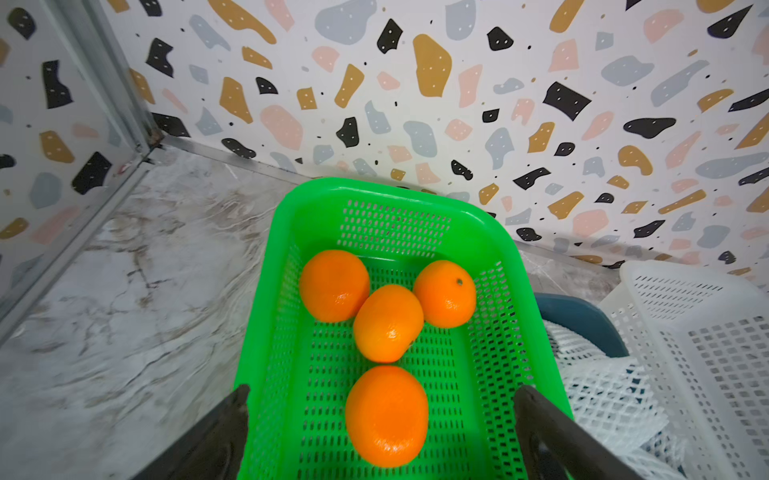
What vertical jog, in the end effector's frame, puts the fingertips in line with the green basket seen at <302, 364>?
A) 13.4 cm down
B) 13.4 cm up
A
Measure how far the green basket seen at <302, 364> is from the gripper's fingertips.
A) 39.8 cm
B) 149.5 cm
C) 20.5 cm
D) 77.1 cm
C
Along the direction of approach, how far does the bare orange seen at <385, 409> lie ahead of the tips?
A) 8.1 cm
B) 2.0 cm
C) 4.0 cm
A
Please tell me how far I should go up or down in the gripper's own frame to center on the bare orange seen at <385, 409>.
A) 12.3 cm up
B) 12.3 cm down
B
